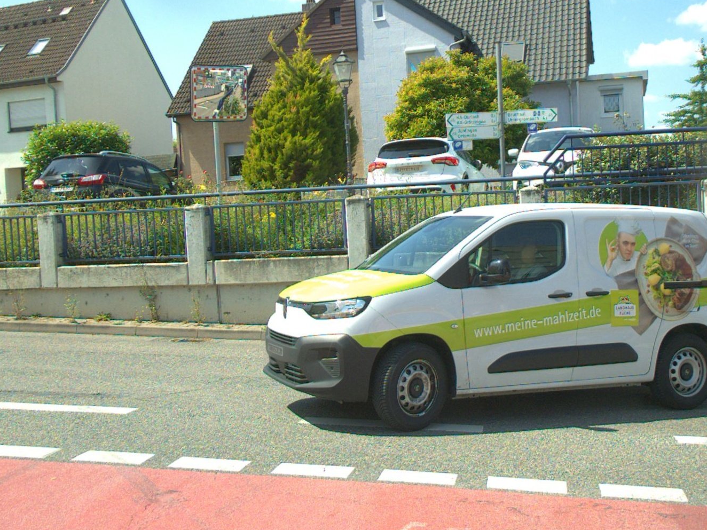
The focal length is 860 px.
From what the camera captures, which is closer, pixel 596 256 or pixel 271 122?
pixel 596 256

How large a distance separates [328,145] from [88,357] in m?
19.4

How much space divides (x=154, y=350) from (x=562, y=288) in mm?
6146

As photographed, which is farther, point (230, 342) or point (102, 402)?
point (230, 342)

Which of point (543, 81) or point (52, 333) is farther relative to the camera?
point (543, 81)

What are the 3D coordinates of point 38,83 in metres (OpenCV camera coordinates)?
(-14.14, -7.79, 39.21)

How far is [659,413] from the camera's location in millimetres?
7659

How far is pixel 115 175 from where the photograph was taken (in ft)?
51.4

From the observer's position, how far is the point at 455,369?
7114 millimetres

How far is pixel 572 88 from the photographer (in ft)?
102

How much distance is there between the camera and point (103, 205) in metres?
15.4

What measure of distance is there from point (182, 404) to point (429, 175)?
8.32 m

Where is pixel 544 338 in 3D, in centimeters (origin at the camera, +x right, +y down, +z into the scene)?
(163, 60, 730)

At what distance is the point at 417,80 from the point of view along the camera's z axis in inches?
1050

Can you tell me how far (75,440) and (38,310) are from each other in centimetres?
826

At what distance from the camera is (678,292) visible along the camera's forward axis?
25.4ft

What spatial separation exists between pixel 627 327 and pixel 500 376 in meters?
1.34

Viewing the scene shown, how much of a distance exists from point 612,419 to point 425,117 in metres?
19.6

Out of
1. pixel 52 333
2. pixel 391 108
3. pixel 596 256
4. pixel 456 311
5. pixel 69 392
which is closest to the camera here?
pixel 456 311

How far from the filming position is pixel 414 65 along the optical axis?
108 feet

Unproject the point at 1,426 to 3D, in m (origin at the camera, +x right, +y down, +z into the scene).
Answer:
(-2.74, 1.20, 6.90)

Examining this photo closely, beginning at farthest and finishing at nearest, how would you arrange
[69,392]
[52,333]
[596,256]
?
[52,333], [69,392], [596,256]

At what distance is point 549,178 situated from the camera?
12.4 m
